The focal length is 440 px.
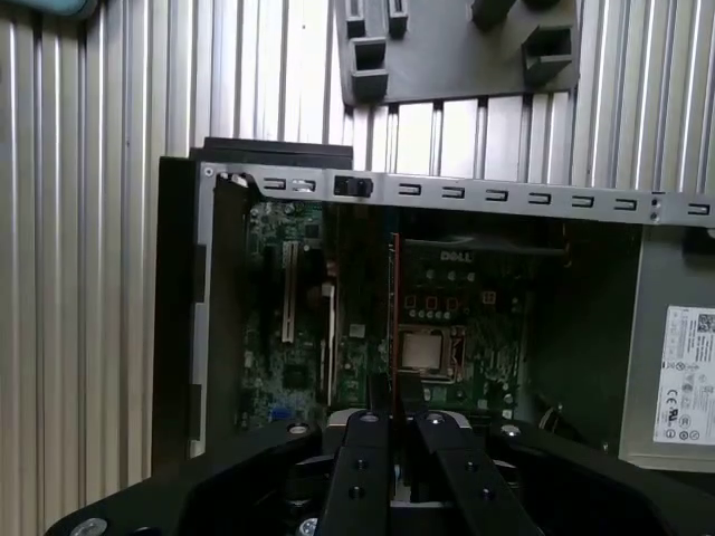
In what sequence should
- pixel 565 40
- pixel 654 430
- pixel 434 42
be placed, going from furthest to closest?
pixel 434 42 > pixel 565 40 > pixel 654 430

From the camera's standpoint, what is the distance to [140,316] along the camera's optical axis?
0.402m

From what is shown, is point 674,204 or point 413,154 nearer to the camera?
point 674,204

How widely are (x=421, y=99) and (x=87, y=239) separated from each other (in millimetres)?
325

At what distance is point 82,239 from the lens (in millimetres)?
398

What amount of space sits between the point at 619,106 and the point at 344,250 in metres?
0.272

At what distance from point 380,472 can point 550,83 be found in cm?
39.1

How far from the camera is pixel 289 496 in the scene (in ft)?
0.342

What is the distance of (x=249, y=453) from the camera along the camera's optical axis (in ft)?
0.316

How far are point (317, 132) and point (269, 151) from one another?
0.145 m

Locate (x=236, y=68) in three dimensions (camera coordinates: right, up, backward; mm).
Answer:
(-107, 178, -383)

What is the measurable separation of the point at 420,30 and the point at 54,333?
429mm

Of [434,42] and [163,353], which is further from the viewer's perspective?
[434,42]

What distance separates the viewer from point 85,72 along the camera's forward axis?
15.24 inches

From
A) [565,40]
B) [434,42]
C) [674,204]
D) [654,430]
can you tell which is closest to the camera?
[674,204]

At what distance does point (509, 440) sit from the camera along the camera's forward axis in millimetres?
105

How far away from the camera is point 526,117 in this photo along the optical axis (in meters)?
0.385

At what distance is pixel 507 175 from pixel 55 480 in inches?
20.16

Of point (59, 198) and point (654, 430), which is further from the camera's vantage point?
point (59, 198)

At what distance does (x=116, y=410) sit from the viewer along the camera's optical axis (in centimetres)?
41.2

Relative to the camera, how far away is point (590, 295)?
292 millimetres

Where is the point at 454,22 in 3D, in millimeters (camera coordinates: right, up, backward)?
(82, 214, -375)

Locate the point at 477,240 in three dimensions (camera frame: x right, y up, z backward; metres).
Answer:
(0.066, 0.018, -0.243)
